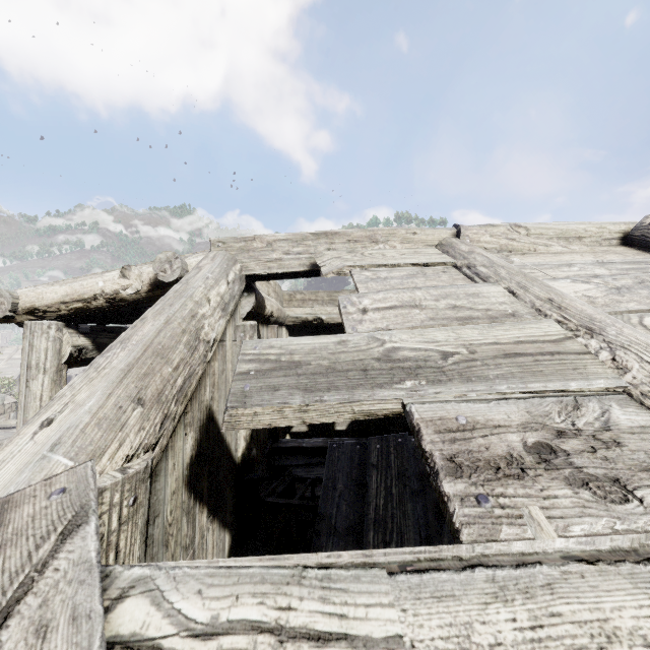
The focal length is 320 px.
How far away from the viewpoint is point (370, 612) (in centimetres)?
72

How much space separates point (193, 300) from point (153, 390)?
941mm

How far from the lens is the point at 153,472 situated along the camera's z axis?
1559 mm

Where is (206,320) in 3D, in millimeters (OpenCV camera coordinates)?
(-819, -32, 2250)

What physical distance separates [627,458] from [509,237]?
275 centimetres

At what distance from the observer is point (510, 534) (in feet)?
2.92

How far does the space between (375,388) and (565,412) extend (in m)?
0.75

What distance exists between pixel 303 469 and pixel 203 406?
317cm

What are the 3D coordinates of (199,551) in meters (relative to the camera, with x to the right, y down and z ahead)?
(-0.83, 1.50, 2.15)

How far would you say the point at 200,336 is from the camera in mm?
2080

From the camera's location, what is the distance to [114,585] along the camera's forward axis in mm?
761

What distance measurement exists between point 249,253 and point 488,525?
3.10 meters

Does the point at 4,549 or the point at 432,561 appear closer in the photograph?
the point at 4,549

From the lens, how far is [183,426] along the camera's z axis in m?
1.92

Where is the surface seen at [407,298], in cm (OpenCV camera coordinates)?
(57, -19, 225)

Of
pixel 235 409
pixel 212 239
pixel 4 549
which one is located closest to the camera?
pixel 4 549

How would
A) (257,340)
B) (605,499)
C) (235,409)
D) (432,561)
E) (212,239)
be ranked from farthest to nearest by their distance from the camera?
1. (212,239)
2. (257,340)
3. (235,409)
4. (605,499)
5. (432,561)

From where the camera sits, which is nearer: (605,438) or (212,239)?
(605,438)

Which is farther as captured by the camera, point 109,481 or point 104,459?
point 104,459

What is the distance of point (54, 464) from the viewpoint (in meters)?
1.03

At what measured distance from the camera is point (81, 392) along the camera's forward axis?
4.33ft

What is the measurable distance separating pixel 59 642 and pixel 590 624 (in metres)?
1.03

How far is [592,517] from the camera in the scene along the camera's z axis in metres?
0.93
